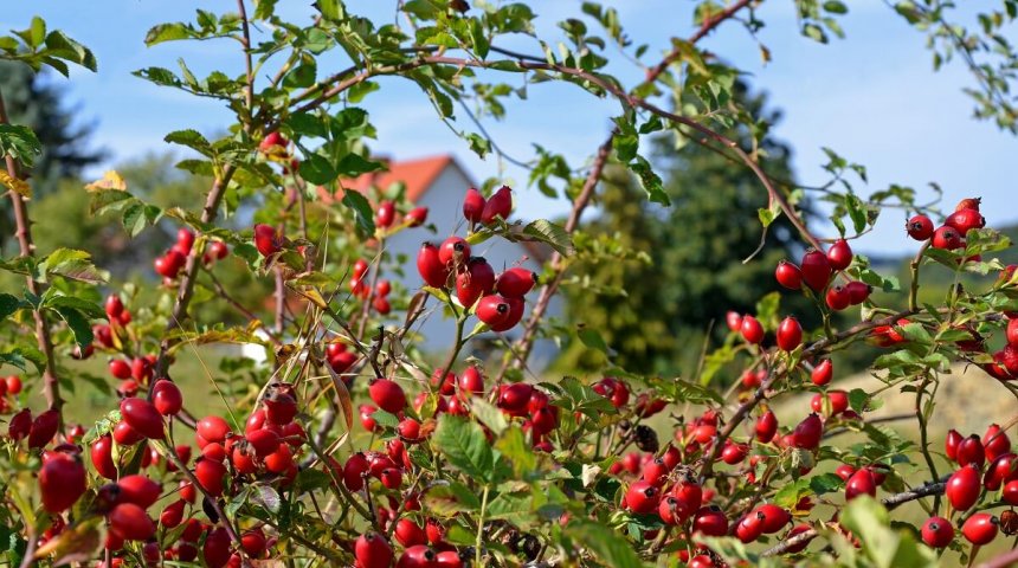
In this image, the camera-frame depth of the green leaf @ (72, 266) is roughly 65 centimetres.
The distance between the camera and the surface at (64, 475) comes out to 48 centimetres.
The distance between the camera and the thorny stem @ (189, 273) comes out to 73 centimetres.
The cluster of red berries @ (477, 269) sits 56 centimetres from the camera.
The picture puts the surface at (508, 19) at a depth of 73 centimetres.
